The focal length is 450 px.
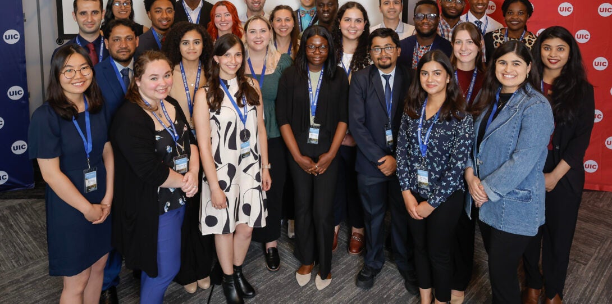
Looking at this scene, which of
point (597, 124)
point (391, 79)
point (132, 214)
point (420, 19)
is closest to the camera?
point (132, 214)

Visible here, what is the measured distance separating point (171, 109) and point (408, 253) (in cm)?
185

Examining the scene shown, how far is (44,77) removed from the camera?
5180mm

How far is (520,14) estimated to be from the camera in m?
3.80

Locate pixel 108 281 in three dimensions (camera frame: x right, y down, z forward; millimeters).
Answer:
(-1253, 824, 2863)

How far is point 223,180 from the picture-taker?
2.71 metres

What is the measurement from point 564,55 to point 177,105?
2228 millimetres

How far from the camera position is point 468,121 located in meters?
2.41

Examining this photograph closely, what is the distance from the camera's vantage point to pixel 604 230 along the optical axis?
4.01 metres

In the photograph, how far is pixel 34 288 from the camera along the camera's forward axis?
312cm

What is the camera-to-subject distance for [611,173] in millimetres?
4988

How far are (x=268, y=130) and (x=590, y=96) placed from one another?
1975 millimetres

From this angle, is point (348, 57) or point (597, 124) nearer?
point (348, 57)

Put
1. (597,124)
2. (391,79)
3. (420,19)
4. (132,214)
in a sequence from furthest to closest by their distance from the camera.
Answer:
(597,124), (420,19), (391,79), (132,214)

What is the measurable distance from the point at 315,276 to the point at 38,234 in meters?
2.47

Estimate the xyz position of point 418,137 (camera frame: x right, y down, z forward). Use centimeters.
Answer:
(63, -8, 252)

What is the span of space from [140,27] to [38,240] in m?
2.03

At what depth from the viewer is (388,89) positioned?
2.94 m

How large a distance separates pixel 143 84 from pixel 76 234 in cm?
82

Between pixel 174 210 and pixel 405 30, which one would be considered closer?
pixel 174 210

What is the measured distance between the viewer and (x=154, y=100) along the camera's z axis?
2.37m

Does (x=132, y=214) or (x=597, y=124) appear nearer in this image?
(x=132, y=214)

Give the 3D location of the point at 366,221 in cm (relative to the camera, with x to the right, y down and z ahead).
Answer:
(43, 49, 318)
